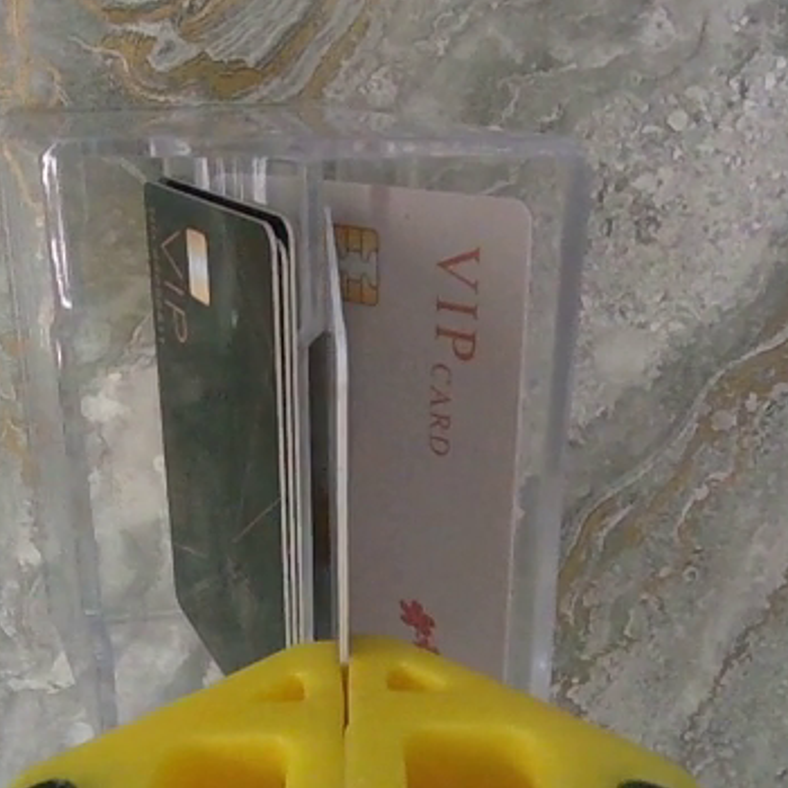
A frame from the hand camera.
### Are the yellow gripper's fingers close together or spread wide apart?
The yellow fingers are close together.

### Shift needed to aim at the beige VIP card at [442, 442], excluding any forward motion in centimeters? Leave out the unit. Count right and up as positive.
[1.6, 0.5]

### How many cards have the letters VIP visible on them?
Two cards have VIP visible on them.

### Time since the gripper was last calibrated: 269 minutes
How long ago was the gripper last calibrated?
269 minutes ago

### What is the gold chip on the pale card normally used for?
Storing data for a card reader

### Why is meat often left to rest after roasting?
Resting helps the meat keep its juices when it is cut.

